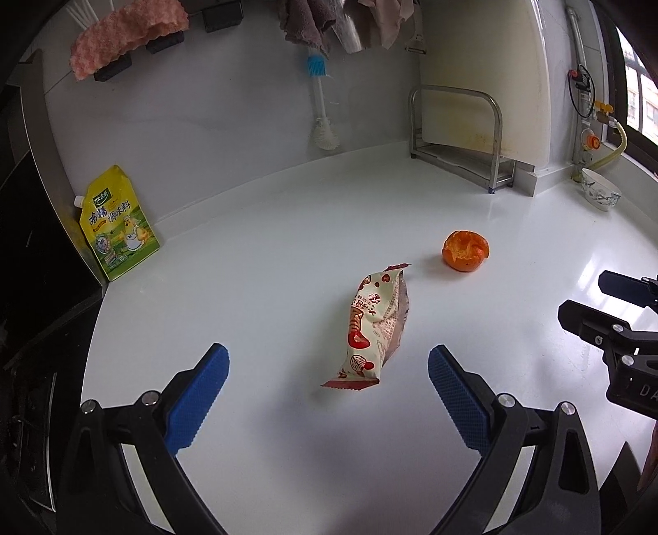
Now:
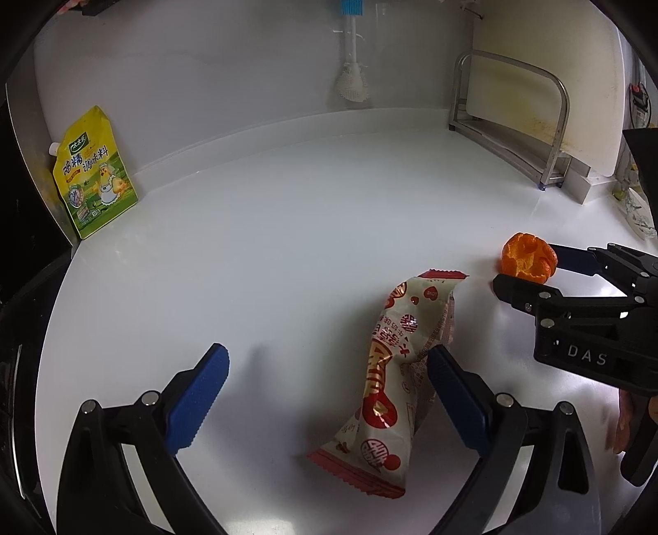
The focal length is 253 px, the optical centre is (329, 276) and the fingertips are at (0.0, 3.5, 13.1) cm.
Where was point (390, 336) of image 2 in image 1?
[362, 305]
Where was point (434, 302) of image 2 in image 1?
[388, 283]
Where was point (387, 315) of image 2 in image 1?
[359, 294]
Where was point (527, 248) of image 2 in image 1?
[463, 241]
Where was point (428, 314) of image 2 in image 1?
[386, 291]
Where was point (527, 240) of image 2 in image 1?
[461, 235]
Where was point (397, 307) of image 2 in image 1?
[365, 289]
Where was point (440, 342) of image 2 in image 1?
[397, 309]
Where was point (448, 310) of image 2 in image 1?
[398, 286]
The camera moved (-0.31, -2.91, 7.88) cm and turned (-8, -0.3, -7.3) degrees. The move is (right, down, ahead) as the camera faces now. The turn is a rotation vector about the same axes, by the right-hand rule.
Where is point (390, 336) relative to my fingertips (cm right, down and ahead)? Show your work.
Same point in image 1: (362, 305)
Lens distortion: small
With the camera's turn undone = (362, 305) rotated by (8, 0.3, 7.3) degrees = (361, 274)
Parallax in y = 274 - 336 = -62 px
Pixels from centre = 274 - 276 = -2 px
Depth = (focal length * move down - pixels from centre * move ahead) / parallax = (253 * (-2.91) - (-2) * 7.88) / (-62) = (-736.23 - (-15.76)) / (-62) = -720.47 / (-62) = 11.6 cm
Right of the camera ~ 2.9 cm
Down from the camera ~ 2.9 cm
From the fingertips = (right, down, depth) - fingertips = (2.9, 2.9, 11.6) - (0.0, 3.5, 13.1) = (2.9, -0.6, -1.5) cm
Would closing now pinch that exact spot? maybe
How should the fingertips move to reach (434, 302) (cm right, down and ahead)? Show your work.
Same point in image 1: (388, 283)
Lens distortion: small
With the camera's turn undone = (388, 283) rotated by (8, 0.3, 7.3) degrees = (391, 255)
Parallax in y = 255 - 302 = -47 px
Pixels from centre = 255 - 276 = -21 px
Depth = (focal length * move down - pixels from centre * move ahead) / parallax = (253 * (-2.91) - (-21) * 7.88) / (-47) = (-736.23 - (-165.48)) / (-47) = -570.75 / (-47) = 12.1 cm
Right of the camera ~ 5.4 cm
Down from the camera ~ 1.4 cm
From the fingertips = (right, down, depth) - fingertips = (5.4, 1.4, 12.1) - (0.0, 3.5, 13.1) = (5.4, -2.1, -1.0) cm
Would closing now pinch that exact spot? no
